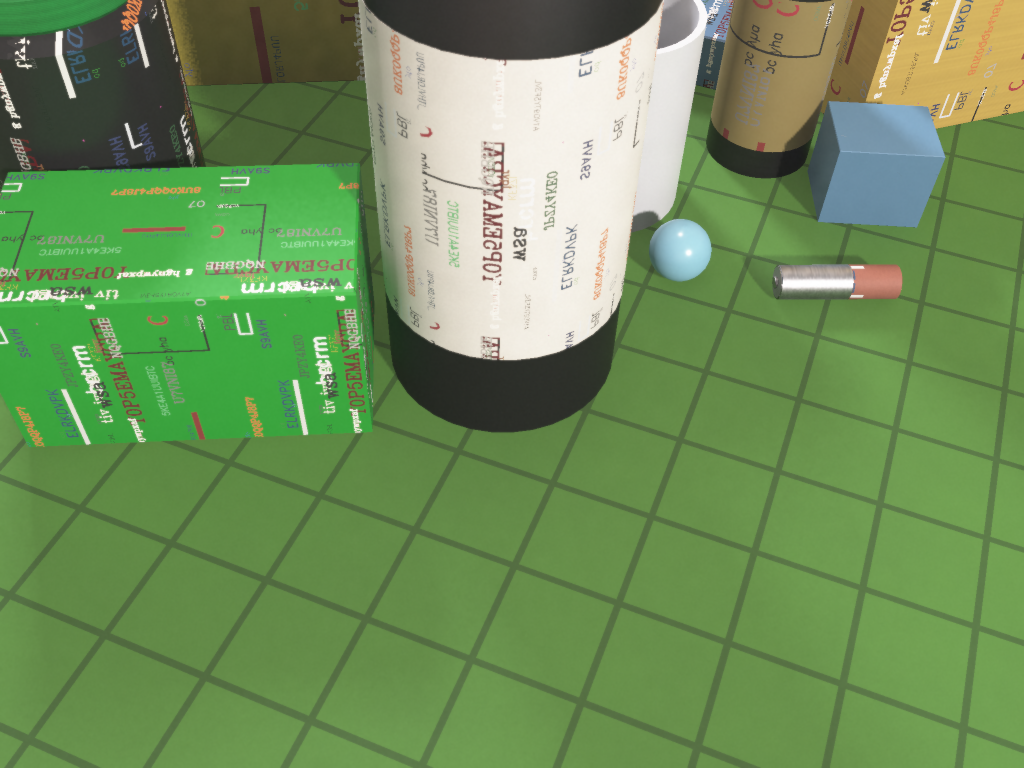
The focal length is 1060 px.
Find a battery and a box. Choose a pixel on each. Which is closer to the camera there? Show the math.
Battery: pixel (837, 282), depth ≈ 43.0 cm
Box: pixel (185, 303), depth ≈ 33.2 cm
Compare the depths: 33.2 < 43.0
Answer: box
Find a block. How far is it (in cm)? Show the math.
Position in the image: (874, 164)
Opposite edges: (811, 160), (940, 167)
Apparent size = sqrt((940 - 811)^2 + (167 - 160)^2) = 129 px
True size ≈ 5.6 cm
Distance = focal length * true size / apparent size = 1060 * 5.6 / 129 = 46.0 cm
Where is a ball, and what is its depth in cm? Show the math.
Position in the image: (680, 250)
Opposite edges: (649, 250), (710, 250)
Apparent size = 710 - 649 = 61 px
True size ≈ 2.5 cm
Distance = focal length * true size / apparent size = 1060 * 2.5 / 61 = 43.4 cm
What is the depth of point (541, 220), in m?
0.315
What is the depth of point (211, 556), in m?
0.352
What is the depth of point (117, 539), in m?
0.356
